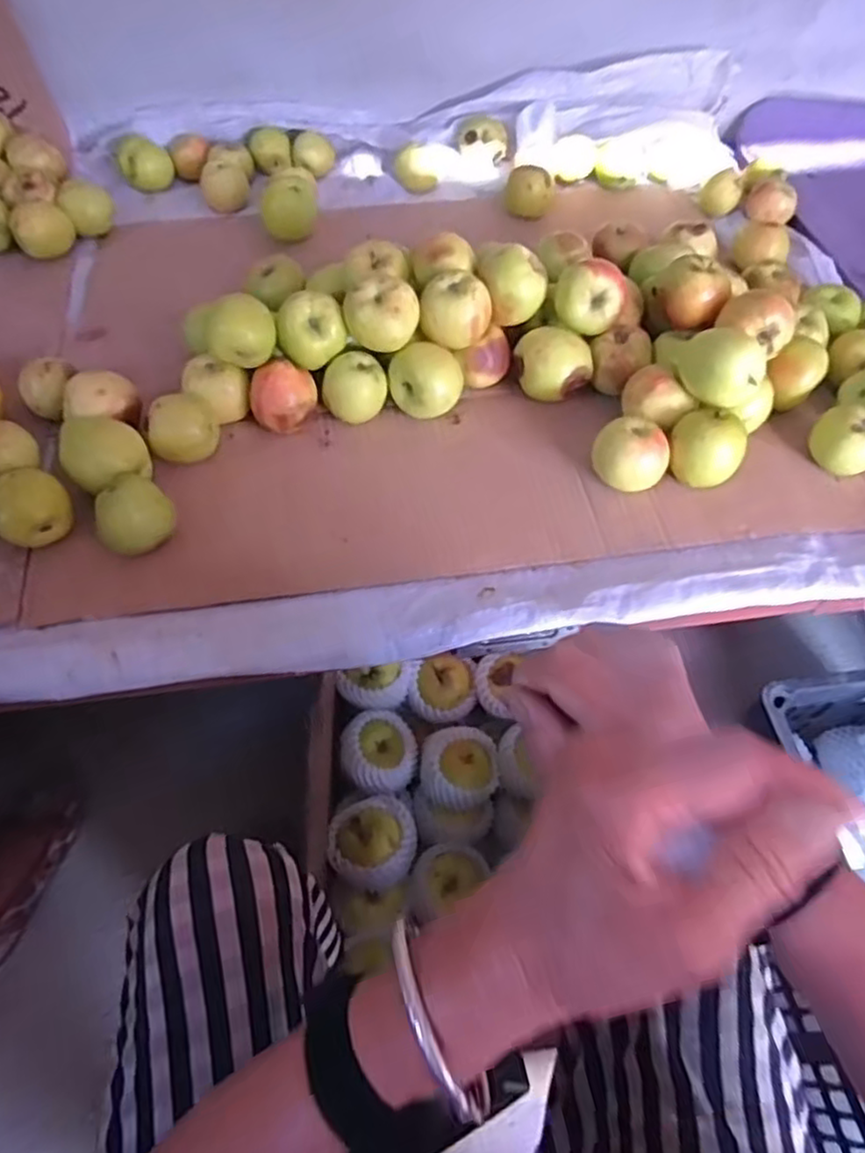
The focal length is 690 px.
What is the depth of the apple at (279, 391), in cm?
62.8
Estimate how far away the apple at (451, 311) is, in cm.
62.8
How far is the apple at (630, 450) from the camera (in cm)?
59.7
